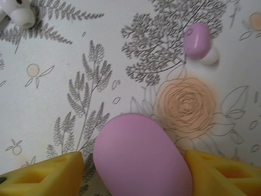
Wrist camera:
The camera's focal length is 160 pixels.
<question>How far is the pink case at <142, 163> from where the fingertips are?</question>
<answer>2.4cm.</answer>
